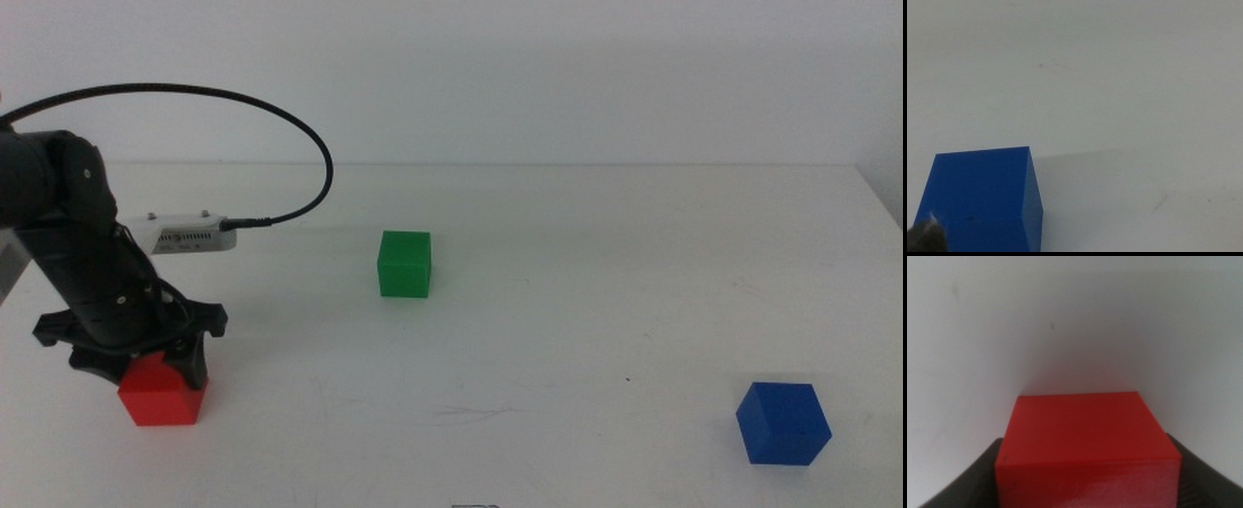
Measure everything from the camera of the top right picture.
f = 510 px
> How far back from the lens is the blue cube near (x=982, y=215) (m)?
0.241 m
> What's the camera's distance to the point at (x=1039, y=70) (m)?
0.432 m
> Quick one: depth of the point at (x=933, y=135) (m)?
0.377 m
